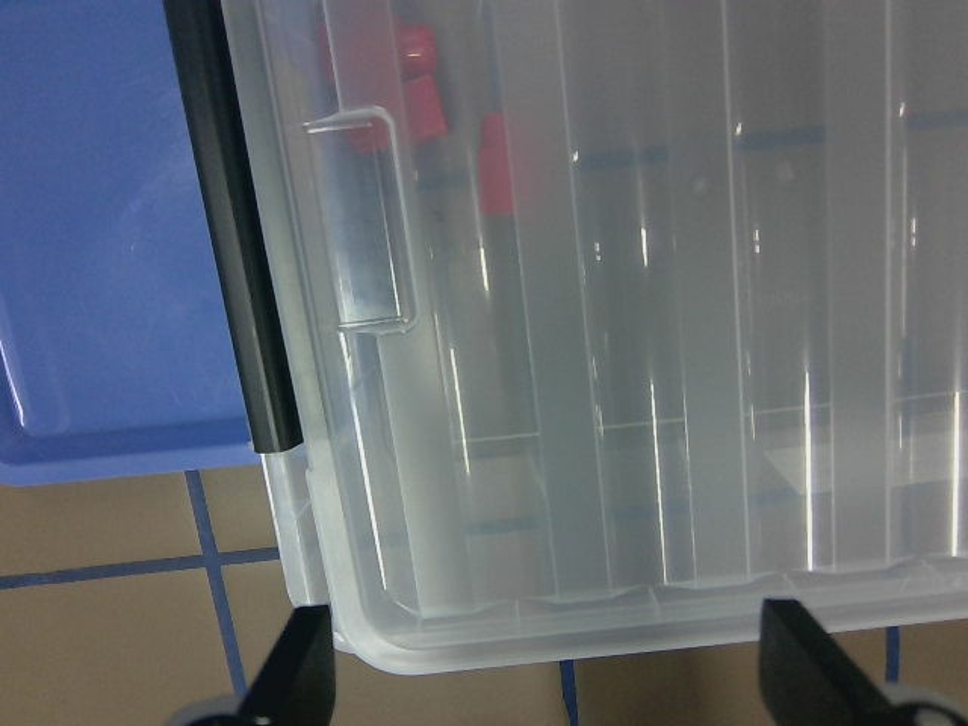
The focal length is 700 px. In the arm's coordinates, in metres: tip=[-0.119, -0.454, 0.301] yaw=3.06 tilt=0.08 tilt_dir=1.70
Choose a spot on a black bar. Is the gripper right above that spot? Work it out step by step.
Black bar: at (197, 23)
Going straight down, the gripper lands at: (502, 366)
Offset right in the picture ~ -0.110 m
Offset up in the picture ~ 0.162 m
Picture right, in the arm's axes = (cos(yaw), sin(yaw)) = (cos(3.06), sin(3.06)) = (-0.997, 0.082)
Picture up, in the arm's axes = (-sin(yaw), cos(yaw)) = (-0.082, -0.997)
Move = offset right * picture right + offset up * picture up = -0.110 * (-0.997, 0.082) + 0.162 * (-0.082, -0.997) = (0.096, -0.171) m
Target = tip + move = (-0.119, -0.454) + (0.096, -0.171) = (-0.023, -0.625) m
Distance to move = sqrt(0.096**2 + (-0.171)**2) = 0.196 m
Lined up (within 0.02 m)? 0.196 >= 0.02, so no
